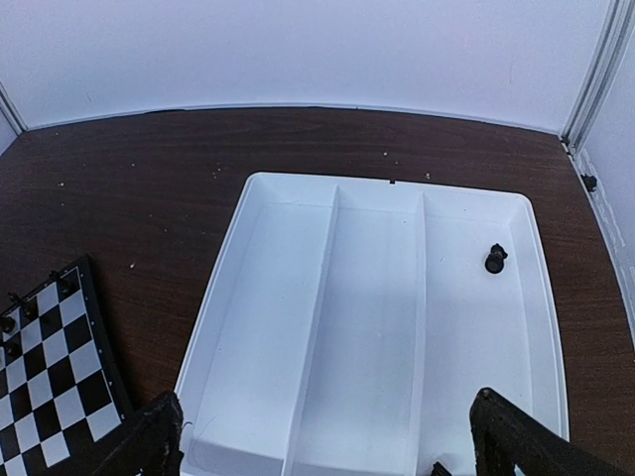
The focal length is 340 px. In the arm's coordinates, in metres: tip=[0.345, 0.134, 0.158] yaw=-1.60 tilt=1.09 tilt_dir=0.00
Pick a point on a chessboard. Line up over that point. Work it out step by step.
Chessboard: at (63, 392)
Where the gripper would land: (342, 443)
Offset right in the picture ≈ -0.241 m
Offset up in the picture ≈ 0.013 m
Picture right, in the arm's axes = (cos(yaw), sin(yaw)) = (cos(-1.60), sin(-1.60)) = (-0.029, -1.000)
Picture up, in the arm's axes = (-sin(yaw), cos(yaw)) = (1.000, -0.029)
Move = offset right · picture right + offset up · picture up = -0.241 · (-0.029, -1.000) + 0.013 · (1.000, -0.029) = (0.020, 0.241) m
Goal = tip + move = (0.345, 0.134) + (0.020, 0.241) = (0.365, 0.375) m
Distance to move = √(0.020² + 0.241²) = 0.242 m
Lined up to begin with (within 0.02 m)? 0.242 ≥ 0.02, so no
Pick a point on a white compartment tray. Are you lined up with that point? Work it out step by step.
White compartment tray: at (355, 322)
Where the gripper would land: (342, 443)
Offset right in the picture ≈ 0.013 m
Offset up in the picture ≈ 0.094 m
Picture right, in the arm's axes = (cos(yaw), sin(yaw)) = (cos(-1.60), sin(-1.60)) = (-0.029, -1.000)
Picture up, in the arm's axes = (-sin(yaw), cos(yaw)) = (1.000, -0.029)
Move = offset right · picture right + offset up · picture up = 0.013 · (-0.029, -1.000) + 0.094 · (1.000, -0.029) = (0.094, -0.016) m
Goal = tip + move = (0.345, 0.134) + (0.094, -0.016) = (0.439, 0.118) m
Distance to move = √(0.094² + (-0.016)²) = 0.095 m
Lined up (within 0.02 m)? 0.095 ≥ 0.02, so no
